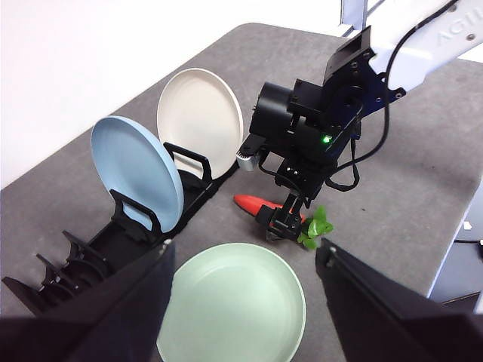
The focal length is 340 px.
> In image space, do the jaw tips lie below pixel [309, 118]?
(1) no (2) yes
2
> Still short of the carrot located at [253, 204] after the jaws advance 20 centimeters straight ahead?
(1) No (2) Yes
2
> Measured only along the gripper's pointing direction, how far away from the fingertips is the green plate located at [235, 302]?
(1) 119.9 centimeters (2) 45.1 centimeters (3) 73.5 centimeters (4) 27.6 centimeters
4
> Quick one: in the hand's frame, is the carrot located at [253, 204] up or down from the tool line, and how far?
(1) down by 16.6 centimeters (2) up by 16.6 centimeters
1
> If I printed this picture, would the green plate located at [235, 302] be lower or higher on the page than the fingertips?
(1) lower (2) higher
1
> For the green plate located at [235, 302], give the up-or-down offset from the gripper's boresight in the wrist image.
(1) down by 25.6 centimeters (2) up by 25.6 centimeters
1
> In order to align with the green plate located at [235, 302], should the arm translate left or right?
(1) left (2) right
1
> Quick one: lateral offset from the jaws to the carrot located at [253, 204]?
right by 1.0 centimeters
